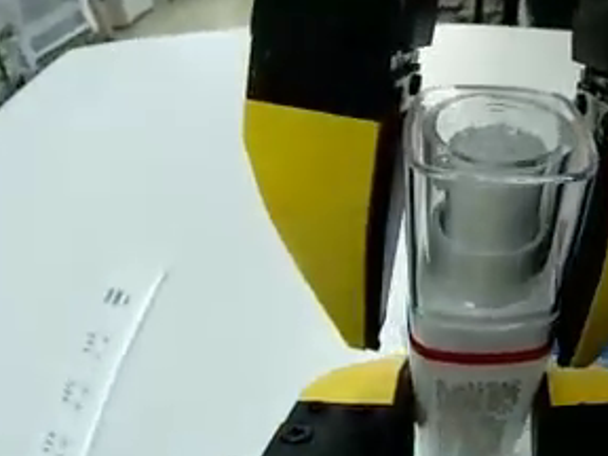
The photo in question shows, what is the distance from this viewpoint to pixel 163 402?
258mm

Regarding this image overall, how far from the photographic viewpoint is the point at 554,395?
0.079m

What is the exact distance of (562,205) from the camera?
2.17 inches

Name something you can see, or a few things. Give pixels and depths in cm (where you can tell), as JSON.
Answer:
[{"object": "white table", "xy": [83, 229], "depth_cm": 39.0}, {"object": "clear-capped bottle", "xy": [495, 260]}]

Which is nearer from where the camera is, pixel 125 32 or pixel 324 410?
pixel 324 410

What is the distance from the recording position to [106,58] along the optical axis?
713 millimetres

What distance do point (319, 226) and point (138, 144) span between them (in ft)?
1.490

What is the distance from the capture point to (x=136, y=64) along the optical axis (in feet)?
2.138

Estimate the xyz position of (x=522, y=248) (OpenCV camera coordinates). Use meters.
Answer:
(0.031, 0.003, 0.060)

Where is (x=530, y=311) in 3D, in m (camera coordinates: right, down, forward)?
(0.036, 0.015, 0.066)

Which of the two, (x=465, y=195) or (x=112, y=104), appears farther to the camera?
(x=112, y=104)

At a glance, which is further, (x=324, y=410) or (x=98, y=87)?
(x=98, y=87)

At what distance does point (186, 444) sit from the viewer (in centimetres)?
23.6

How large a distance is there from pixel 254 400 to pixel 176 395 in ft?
0.173

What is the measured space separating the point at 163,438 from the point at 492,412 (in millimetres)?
220

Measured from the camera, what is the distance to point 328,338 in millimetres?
265

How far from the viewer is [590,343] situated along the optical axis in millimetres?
63

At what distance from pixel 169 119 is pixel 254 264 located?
0.846 ft
